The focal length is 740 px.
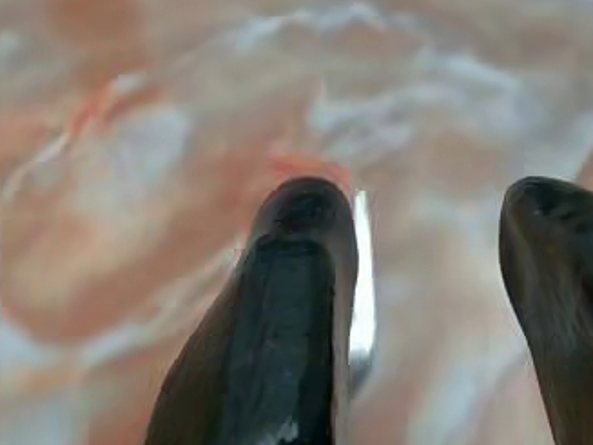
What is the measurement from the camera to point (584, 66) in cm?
24.7

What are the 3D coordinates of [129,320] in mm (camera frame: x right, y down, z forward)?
(-39, 23, 181)

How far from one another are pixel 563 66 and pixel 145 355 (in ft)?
0.557

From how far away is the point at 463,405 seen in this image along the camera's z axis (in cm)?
15.7

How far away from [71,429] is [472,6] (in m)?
0.209

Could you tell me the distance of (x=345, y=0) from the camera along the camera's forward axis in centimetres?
28.5

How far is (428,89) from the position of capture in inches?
9.42

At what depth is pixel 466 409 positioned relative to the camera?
6.15 inches

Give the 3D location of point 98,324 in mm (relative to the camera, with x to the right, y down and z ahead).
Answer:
(-46, 24, 181)

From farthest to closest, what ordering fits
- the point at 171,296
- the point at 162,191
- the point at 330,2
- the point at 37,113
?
the point at 330,2
the point at 37,113
the point at 162,191
the point at 171,296

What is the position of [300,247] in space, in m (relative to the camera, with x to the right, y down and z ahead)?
(0.000, 0.002, 0.076)

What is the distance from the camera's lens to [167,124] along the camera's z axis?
0.234 meters

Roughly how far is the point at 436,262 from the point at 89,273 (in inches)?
3.46

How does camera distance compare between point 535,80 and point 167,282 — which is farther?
point 535,80

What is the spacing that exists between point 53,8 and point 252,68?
0.095 m

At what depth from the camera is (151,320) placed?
0.592 feet

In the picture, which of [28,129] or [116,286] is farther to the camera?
[28,129]

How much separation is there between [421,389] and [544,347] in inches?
3.03

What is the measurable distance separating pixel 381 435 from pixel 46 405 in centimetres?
7.2

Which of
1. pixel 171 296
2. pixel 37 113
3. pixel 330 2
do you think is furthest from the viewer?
pixel 330 2

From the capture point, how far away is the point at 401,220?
7.77 inches

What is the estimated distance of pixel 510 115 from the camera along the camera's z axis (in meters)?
0.228

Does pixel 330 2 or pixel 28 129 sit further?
pixel 330 2
